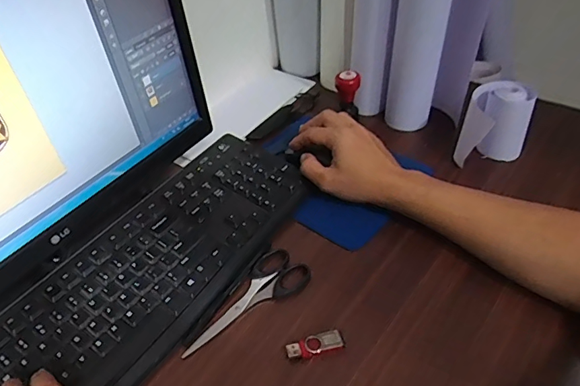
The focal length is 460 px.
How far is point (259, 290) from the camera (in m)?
0.466
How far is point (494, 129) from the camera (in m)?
0.535
